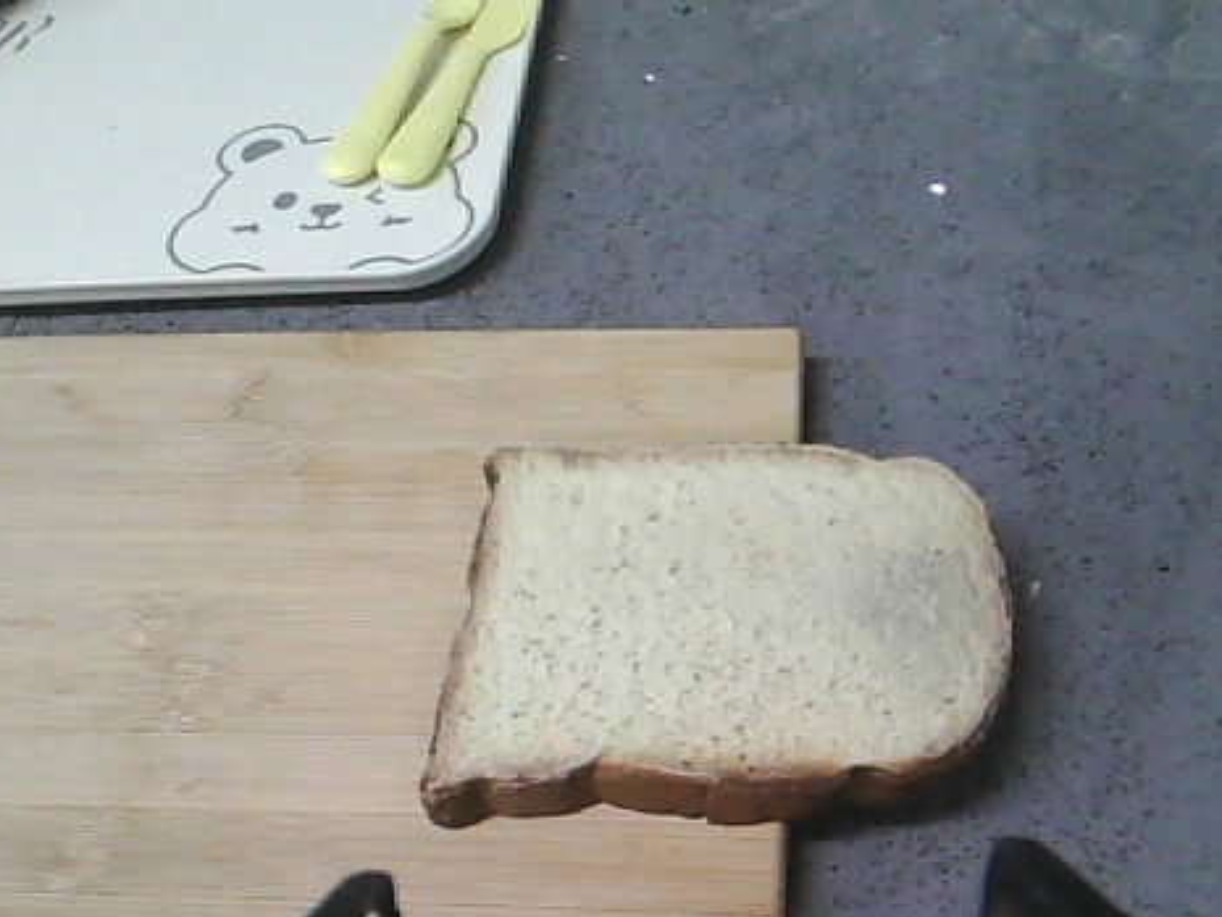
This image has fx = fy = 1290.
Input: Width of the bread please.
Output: 13.6 centimetres
